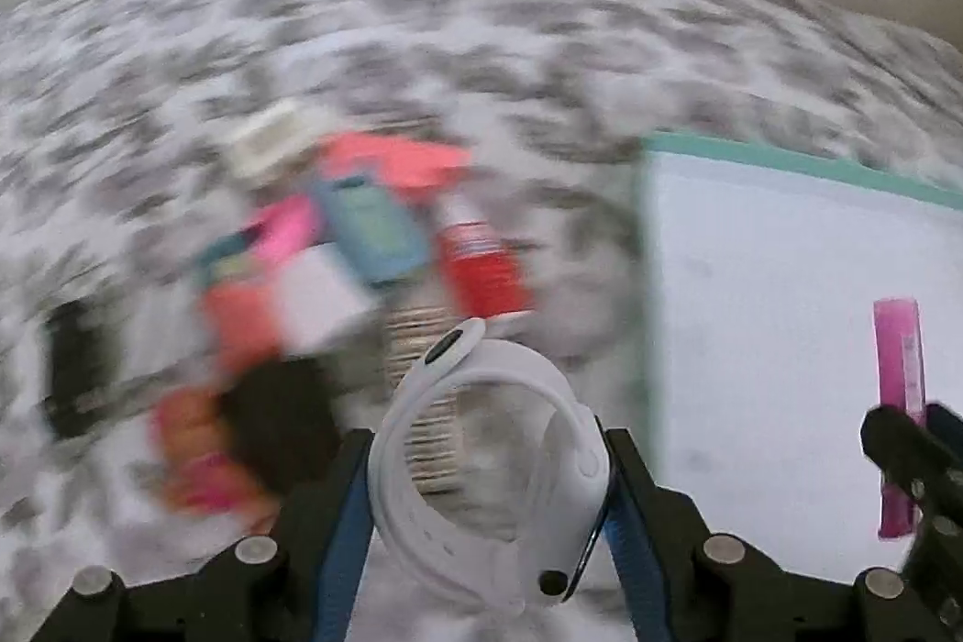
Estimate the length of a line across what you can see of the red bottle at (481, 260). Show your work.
True size: about 3.1 cm
Opposite edges: (445, 276), (507, 250)
Apparent size = sqrt((507 - 445)^2 + (276 - 250)^2) = 67 px
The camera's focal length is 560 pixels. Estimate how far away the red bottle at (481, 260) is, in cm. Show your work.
Distance = focal length * true size / apparent size = 560 * 3.1 / 67 = 25.9 cm
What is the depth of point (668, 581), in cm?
7.3
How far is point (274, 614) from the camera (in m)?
0.069
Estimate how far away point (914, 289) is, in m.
0.261
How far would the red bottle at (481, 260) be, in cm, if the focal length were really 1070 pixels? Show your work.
Distance = focal length * true size / apparent size = 1070 * 3.1 / 67 = 49.5 cm
